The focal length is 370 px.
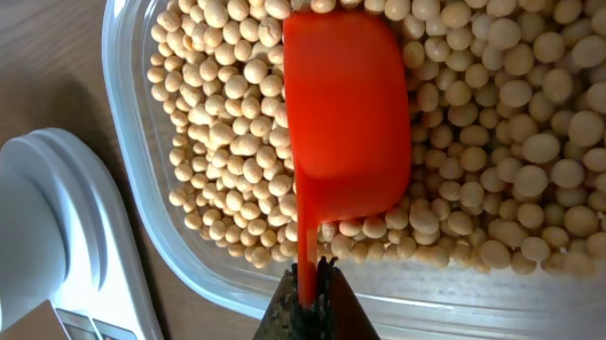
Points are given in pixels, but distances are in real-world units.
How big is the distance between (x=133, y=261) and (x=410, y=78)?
25.0cm

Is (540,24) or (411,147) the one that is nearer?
(540,24)

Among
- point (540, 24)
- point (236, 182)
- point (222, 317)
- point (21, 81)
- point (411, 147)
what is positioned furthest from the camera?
point (21, 81)

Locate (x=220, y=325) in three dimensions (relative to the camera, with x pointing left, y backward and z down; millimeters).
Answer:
(56, -253, 106)

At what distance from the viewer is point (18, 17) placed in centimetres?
30.8

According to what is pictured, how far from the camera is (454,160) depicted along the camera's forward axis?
9.9 centimetres

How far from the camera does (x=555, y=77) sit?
80 mm

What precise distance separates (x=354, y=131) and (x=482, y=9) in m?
0.041

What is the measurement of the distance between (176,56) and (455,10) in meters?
0.091

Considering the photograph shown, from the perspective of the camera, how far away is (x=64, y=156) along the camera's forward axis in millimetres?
263

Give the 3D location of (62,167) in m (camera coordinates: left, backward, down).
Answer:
(0.167, -0.256, -0.002)

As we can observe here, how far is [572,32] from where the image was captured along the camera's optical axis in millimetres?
78

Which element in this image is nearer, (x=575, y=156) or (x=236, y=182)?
(x=575, y=156)

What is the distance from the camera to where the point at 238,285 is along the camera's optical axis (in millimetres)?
122

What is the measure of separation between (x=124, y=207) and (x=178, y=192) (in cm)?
16.4

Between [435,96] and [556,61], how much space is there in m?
0.027

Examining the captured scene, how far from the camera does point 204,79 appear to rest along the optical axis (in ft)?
0.414

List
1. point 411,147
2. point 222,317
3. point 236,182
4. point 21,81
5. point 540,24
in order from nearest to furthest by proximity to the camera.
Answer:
1. point 540,24
2. point 411,147
3. point 236,182
4. point 222,317
5. point 21,81

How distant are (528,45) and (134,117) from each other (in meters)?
0.121

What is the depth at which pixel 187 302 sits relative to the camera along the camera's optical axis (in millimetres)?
268

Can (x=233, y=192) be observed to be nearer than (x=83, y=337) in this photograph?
Yes

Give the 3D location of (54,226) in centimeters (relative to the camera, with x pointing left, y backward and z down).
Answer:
(17.5, -26.0, 3.9)

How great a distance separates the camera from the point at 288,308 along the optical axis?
74 millimetres
